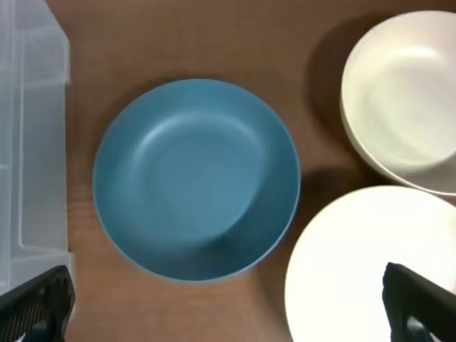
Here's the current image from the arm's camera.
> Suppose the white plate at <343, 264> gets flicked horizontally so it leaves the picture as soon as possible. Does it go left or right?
right
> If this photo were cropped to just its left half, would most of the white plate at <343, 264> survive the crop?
no
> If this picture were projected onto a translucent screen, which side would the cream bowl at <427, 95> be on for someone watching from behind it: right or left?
left
